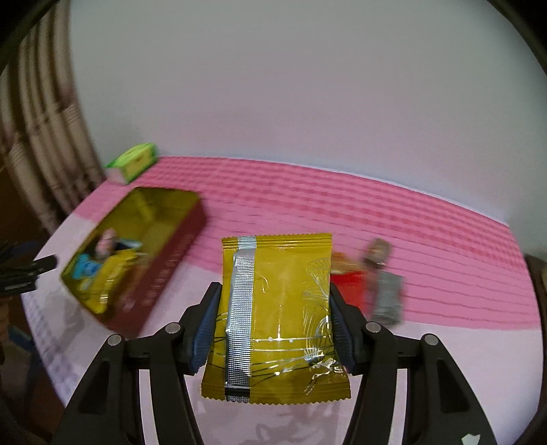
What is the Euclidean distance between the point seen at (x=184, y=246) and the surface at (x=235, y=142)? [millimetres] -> 292 mm.
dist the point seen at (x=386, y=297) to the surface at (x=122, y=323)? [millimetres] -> 282 mm.
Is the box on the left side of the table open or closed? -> The box on the left is open at the top.
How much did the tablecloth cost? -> The photo can't show what the tablecloth cost, so I can't tell.
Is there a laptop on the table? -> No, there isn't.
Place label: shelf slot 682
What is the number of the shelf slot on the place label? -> The shelf slot number is 682.
